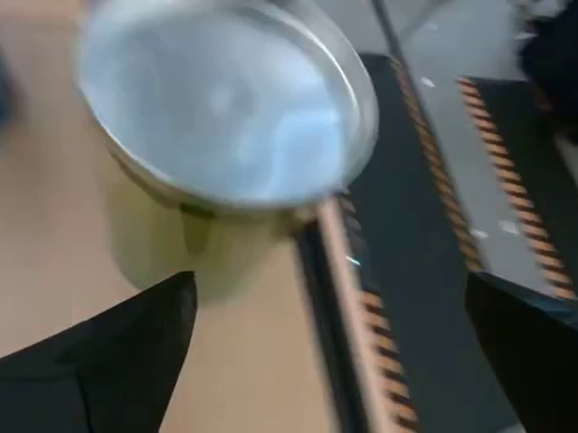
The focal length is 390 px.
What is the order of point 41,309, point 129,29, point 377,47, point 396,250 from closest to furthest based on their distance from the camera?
point 129,29, point 41,309, point 396,250, point 377,47

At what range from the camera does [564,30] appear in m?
1.70

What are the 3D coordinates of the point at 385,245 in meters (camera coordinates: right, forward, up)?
(0.315, 1.255, -0.096)

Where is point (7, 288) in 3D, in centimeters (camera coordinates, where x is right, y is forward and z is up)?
(-10.1, 14.3, -2.6)

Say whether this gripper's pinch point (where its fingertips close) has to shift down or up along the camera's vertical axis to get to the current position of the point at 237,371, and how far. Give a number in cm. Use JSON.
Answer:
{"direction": "down", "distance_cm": 4.3}

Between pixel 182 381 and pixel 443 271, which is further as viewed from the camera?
pixel 443 271

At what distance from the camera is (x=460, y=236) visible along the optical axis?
54.32 inches

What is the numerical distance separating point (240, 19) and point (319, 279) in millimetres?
125

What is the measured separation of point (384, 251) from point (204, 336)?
3.733 feet

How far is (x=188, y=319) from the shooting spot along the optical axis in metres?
0.10

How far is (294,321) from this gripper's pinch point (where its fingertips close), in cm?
7.1

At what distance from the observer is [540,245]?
4.927ft

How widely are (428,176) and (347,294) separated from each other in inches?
52.96

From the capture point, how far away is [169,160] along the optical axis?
0.08 m

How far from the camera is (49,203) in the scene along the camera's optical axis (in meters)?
0.16

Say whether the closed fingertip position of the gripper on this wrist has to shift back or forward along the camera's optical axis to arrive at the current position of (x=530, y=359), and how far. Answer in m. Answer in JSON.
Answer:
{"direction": "back", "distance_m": 0.029}

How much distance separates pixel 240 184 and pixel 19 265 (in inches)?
4.52

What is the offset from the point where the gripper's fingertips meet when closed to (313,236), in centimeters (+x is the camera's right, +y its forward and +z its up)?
(-0.2, 9.0, 0.9)

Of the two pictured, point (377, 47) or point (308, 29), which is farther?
point (377, 47)

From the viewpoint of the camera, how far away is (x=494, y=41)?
1980 millimetres

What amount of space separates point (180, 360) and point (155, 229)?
0.285 feet

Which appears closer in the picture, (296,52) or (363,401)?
(296,52)

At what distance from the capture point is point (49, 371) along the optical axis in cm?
5.7

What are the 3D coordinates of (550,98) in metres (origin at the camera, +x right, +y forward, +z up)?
(1.235, 1.786, 0.559)

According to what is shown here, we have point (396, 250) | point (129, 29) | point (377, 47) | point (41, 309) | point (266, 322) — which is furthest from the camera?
point (377, 47)

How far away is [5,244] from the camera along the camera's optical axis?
14.8cm

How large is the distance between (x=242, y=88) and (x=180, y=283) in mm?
49
